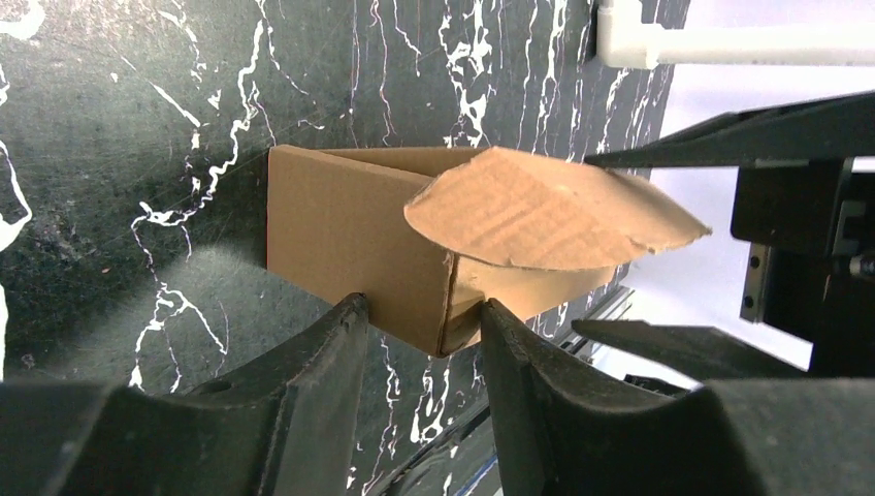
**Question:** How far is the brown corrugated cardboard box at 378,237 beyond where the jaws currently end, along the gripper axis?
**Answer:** 10 mm

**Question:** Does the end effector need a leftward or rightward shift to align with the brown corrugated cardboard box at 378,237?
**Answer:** left

